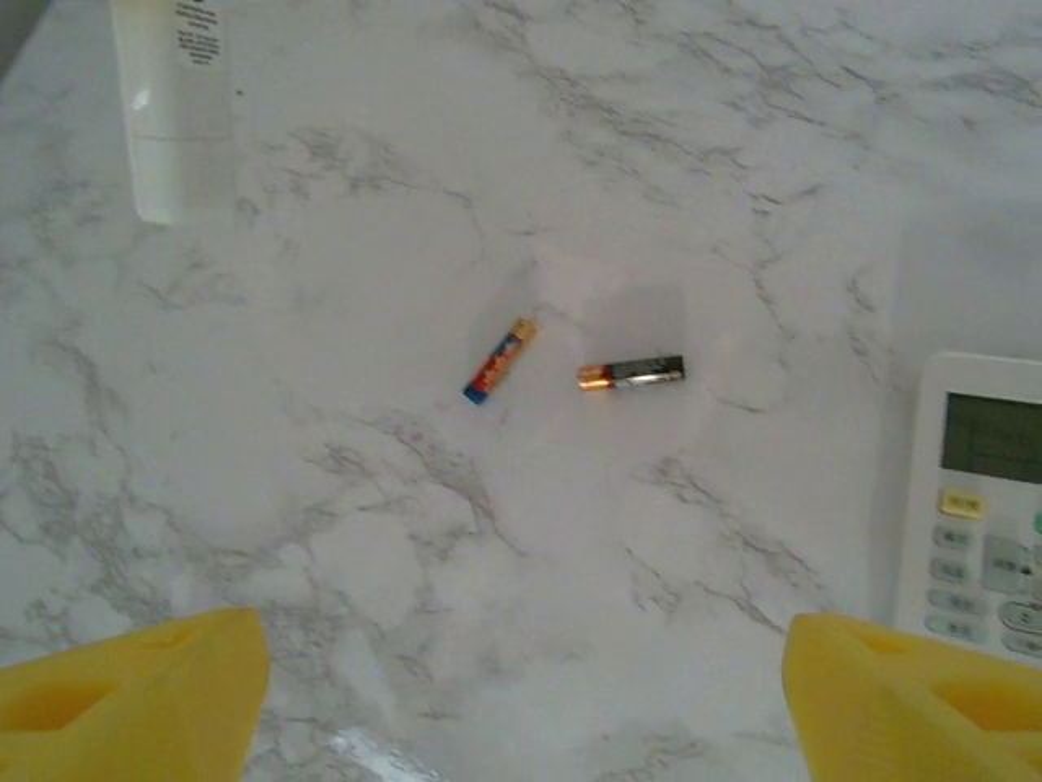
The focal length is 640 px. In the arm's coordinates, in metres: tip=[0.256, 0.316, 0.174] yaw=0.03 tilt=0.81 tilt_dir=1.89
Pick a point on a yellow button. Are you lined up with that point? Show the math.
Yellow button: pixel (956, 504)
Where the gripper would land if lowered straight down: (650, 631)
Gap right in the image ≈ 0.102 m
Gap up in the image ≈ 0.040 m
Image right, in the arm's axes = (cos(yaw), sin(yaw)) = (cos(0.03), sin(0.03)) = (1.000, 0.030)
Image up, in the arm's axes = (-sin(yaw), cos(yaw)) = (-0.030, 1.000)
Move = gap right · image right + gap up · image up = 0.102 · (1.000, 0.030) + 0.040 · (-0.030, 1.000) = (0.101, 0.043) m
Goal = tip + move = (0.256, 0.316) + (0.101, 0.043) = (0.357, 0.359) m
Length of the move = √(0.101² + 0.043²) = 0.110 m
Lined up (within 0.02 m)? 0.110 ≥ 0.02, so no
